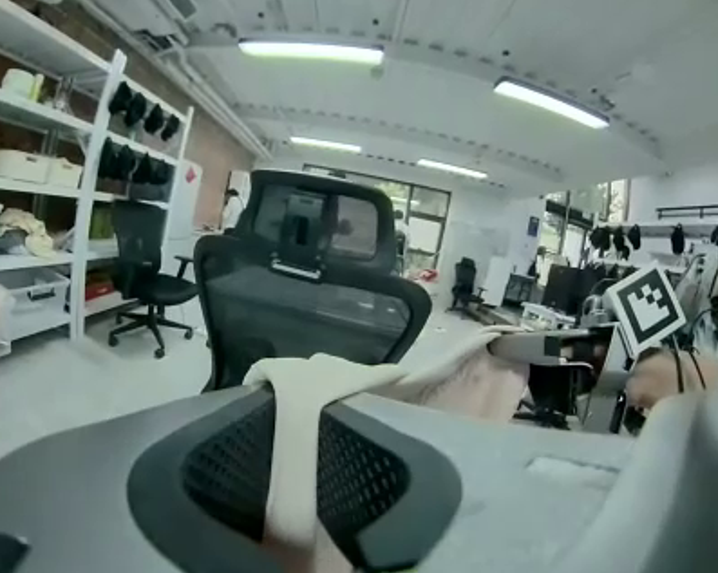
1. Need to know the nearer one: pixel (x=174, y=206) or pixel (x=192, y=100). Return JSON.
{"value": "pixel (x=174, y=206)"}
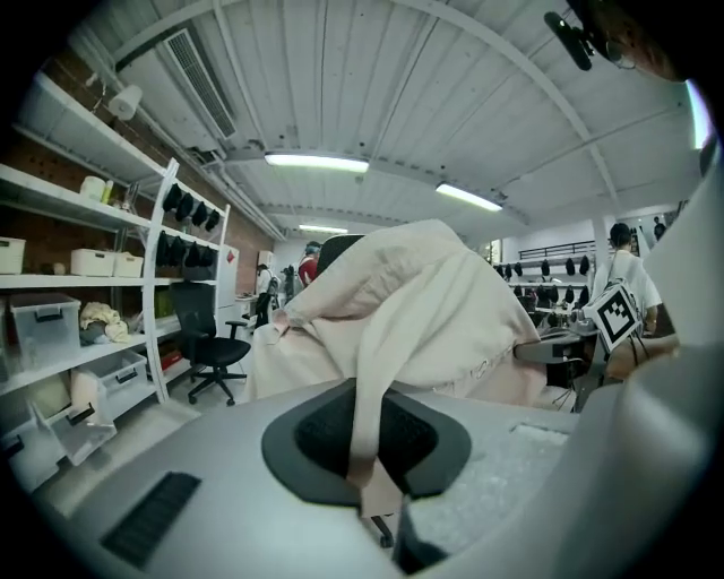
2. Need to know the nearer one: pixel (x=450, y=202) or pixel (x=214, y=292). Return JSON.
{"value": "pixel (x=214, y=292)"}
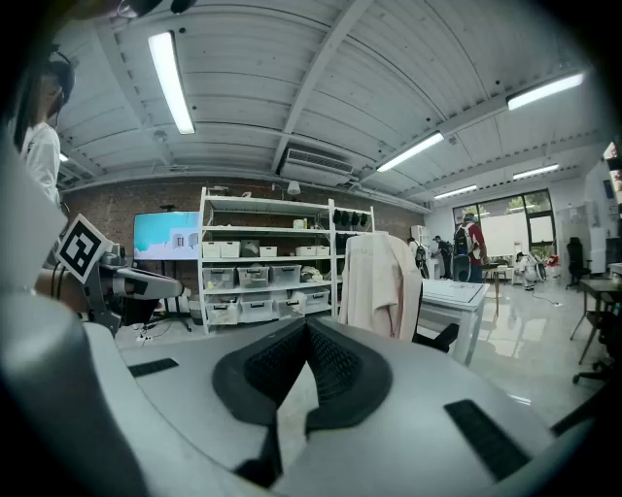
3. Need to know the nearer one: pixel (x=403, y=291) or pixel (x=325, y=239). Return JSON.
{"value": "pixel (x=403, y=291)"}
